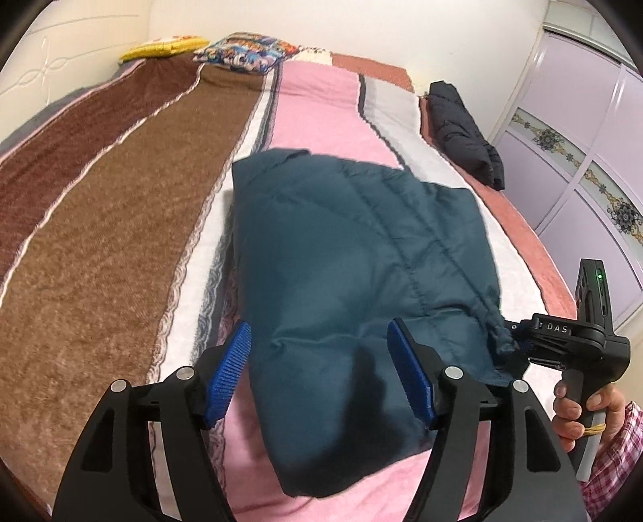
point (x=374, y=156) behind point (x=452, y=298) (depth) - 403 mm
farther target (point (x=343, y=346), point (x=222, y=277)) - point (x=222, y=277)
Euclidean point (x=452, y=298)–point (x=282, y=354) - 127 mm
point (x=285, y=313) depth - 132 mm
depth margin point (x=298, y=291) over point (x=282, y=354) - 21 mm
